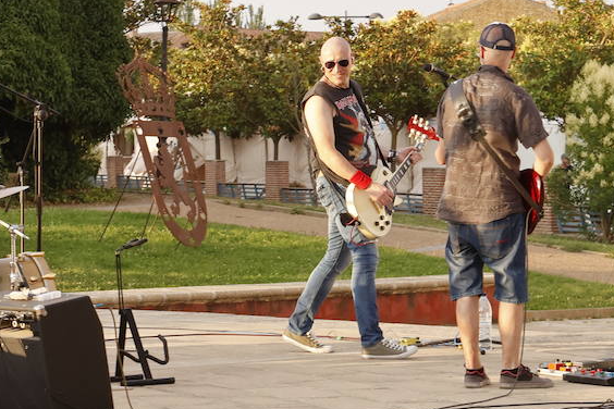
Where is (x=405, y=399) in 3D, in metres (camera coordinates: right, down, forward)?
(0.48, 0.96, 7.43)

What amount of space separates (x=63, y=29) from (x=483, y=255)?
82.6ft

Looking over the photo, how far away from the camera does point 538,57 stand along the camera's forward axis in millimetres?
40549

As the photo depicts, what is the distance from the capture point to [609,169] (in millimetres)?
26434

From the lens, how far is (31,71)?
2859cm

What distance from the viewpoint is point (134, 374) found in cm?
819

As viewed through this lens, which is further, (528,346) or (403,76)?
(403,76)

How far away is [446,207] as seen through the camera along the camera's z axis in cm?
759

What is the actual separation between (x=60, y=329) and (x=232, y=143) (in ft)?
174

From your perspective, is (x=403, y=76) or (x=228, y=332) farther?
(x=403, y=76)

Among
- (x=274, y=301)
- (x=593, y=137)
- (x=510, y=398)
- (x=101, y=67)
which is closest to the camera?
(x=510, y=398)

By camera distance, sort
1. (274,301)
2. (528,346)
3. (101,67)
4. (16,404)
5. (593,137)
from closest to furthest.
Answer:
1. (16,404)
2. (528,346)
3. (274,301)
4. (593,137)
5. (101,67)

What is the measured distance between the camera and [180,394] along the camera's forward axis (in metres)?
7.67

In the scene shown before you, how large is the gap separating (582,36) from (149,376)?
39.3 meters

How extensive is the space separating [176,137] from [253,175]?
40312mm

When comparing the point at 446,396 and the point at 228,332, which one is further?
the point at 228,332

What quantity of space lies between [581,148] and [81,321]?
2155 cm

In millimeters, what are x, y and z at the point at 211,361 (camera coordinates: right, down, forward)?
(-582, 957, 9022)

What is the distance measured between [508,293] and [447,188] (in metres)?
0.61

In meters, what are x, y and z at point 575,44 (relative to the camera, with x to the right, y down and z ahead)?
(7.92, -4.78, 44.57)

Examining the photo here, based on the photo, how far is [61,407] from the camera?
6290 mm

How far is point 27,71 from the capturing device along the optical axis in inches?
1123

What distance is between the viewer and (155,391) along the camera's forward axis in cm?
780
